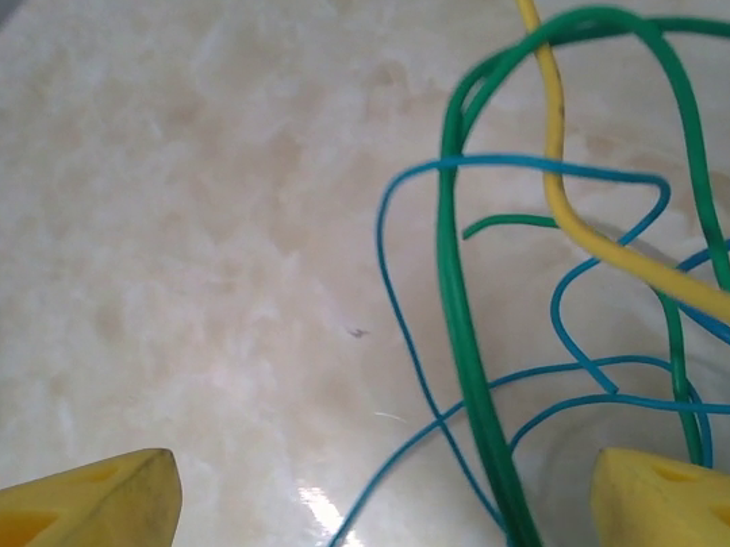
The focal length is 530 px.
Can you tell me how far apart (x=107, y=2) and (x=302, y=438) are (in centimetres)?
33.9

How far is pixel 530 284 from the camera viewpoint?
0.537ft

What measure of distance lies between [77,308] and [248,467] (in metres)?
0.133

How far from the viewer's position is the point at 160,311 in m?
0.235

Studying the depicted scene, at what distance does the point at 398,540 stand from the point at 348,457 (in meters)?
0.030

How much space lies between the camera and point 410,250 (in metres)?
0.188

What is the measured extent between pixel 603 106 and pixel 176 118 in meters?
0.208

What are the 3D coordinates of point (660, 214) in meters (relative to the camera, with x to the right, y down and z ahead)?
(0.086, -0.017, 0.152)

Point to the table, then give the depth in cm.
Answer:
[193,214], 24.7 cm

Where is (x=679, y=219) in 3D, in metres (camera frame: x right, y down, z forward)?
(0.091, -0.016, 0.150)

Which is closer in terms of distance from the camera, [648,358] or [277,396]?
[648,358]

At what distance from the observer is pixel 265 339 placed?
20.3 cm

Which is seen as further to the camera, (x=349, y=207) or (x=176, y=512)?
(x=349, y=207)

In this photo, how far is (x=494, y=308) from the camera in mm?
166

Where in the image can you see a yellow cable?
[553,176]

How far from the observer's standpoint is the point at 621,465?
8.2 centimetres

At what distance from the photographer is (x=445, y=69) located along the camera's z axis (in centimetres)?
20.9

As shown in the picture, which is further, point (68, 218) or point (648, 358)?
point (68, 218)

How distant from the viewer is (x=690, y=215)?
149 mm

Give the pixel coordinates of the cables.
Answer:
(463, 323)
